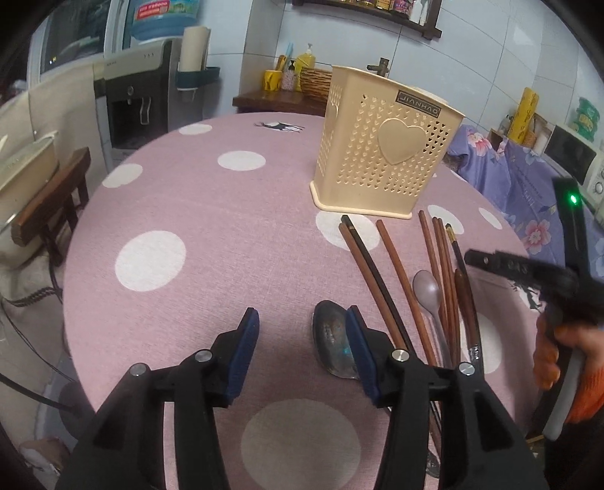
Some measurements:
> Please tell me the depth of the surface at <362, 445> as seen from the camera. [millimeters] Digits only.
101
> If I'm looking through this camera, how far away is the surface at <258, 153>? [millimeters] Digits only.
332
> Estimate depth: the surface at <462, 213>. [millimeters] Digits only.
336
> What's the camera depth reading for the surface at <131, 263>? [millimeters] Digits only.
160
